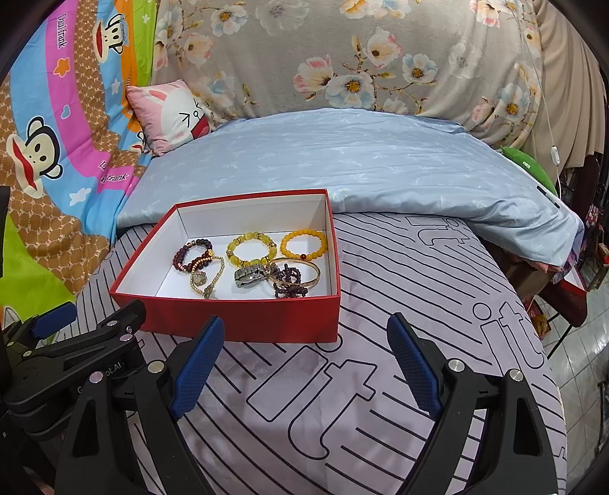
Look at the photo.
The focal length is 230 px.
The spot at pixel [204, 356] appears at a camera distance of 3 in.
The z-distance from the camera to the spot at pixel [268, 75] is 32 in.
In camera coordinates, the spot at pixel [266, 423] has a depth of 6 in.
Out of the spot at pixel [460, 218] and the spot at pixel [187, 139], the one further from the camera is the spot at pixel [187, 139].
Looking through the camera, the spot at pixel [160, 143] is about 28 in away.
Measured point to point, the spot at pixel [266, 423] and the spot at pixel [464, 411] are 6 in apart.
A straight line from the spot at pixel [460, 218] to the spot at pixel [268, 75] would be 38 in long.
